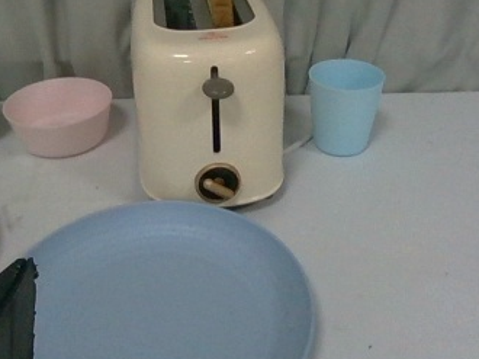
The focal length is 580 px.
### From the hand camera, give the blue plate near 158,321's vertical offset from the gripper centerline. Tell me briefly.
0.256 m down relative to the gripper axis.

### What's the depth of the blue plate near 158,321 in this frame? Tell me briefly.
Maybe 0.415 m.

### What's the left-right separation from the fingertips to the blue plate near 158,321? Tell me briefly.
0.039 m to the left, roughly.

